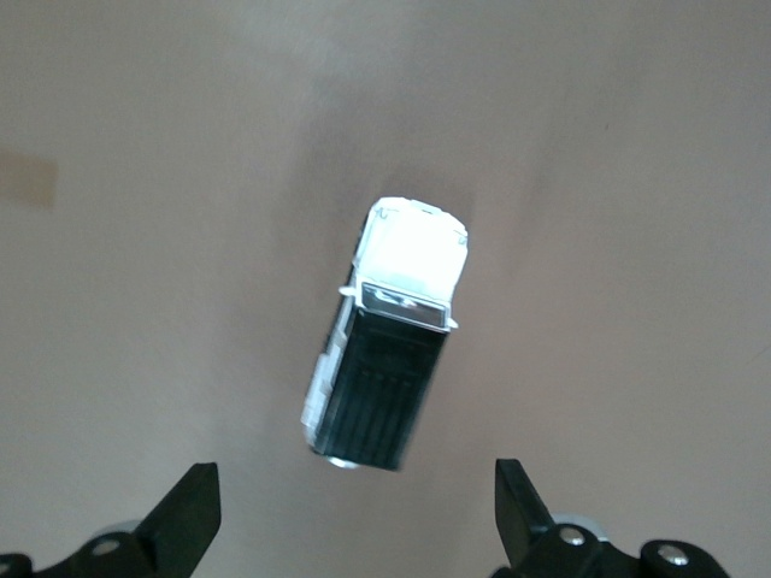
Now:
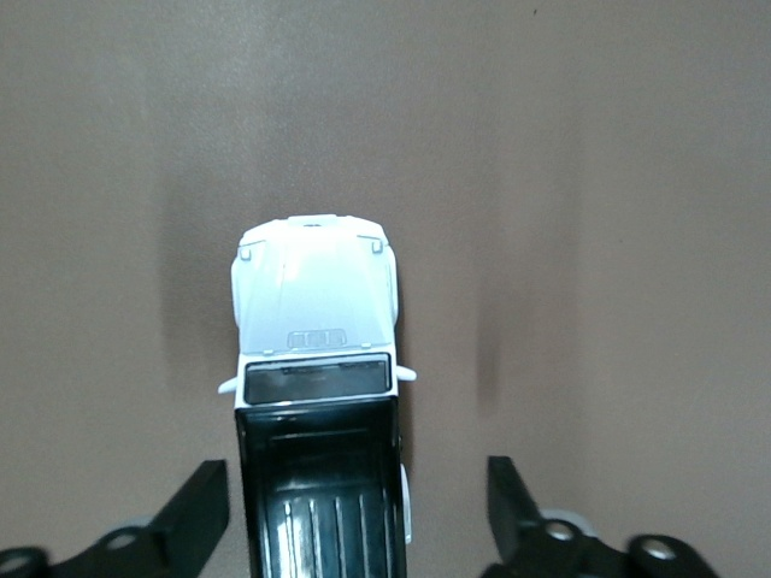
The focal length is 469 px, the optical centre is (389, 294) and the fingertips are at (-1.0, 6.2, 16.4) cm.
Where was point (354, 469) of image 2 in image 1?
[412, 365]
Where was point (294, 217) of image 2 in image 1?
[415, 200]
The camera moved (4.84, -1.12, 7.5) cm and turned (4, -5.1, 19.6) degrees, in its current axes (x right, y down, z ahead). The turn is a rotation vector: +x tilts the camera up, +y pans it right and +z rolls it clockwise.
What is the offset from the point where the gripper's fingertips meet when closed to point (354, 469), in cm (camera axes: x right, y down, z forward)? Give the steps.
Match in image 1: (412, 365)
Lens distortion: small
With the camera's turn undone = (412, 365) rotated by (-4, 5.1, -19.6) degrees = (483, 380)
Shift in x = 483 - 354 = 129 px
Pixels from centre = 483 - 389 = 94 px
Depth = (focal length * move right - pixels from centre * move ahead) / shift = (469 * 4.84 - 94 * 7.5) / 129 = (2269.96 - 705) / 129 = 1564.96 / 129 = 12.1 cm
Right of the camera = (x - centre x) * depth / focal length = (354 - 389) * 12.1 / 469 = -0.9 cm
Down from the camera = (y - centre y) * depth / focal length = (469 - 294) * 12.1 / 469 = 4.5 cm
Offset = (right, down, depth) - fingertips = (-0.9, 4.5, 12.1) - (-1.0, 6.2, 16.4) = (0.1, -1.7, -4.3) cm
Between the fingers? no
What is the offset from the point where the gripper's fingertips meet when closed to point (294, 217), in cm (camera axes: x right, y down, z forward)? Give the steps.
Match in image 1: (415, 200)
Lens distortion: small
With the camera's turn undone = (415, 200) rotated by (-4, 5.1, -19.6) degrees = (428, 222)
Shift in x = 428 - 294 = 134 px
Pixels from centre = 428 - 389 = 39 px
Depth = (focal length * move right - pixels from centre * move ahead) / shift = (469 * 4.84 - 39 * 7.5) / 134 = (2269.96 - 292.5) / 134 = 1977.46 / 134 = 14.8 cm
Right of the camera = (x - centre x) * depth / focal length = (294 - 389) * 14.8 / 469 = -3.0 cm
Down from the camera = (y - centre y) * depth / focal length = (217 - 294) * 14.8 / 469 = -2.4 cm
Offset = (right, down, depth) - fingertips = (-3.0, -2.4, 14.8) - (-1.0, 6.2, 16.4) = (-2.0, -8.6, -1.6) cm
Between the fingers? no
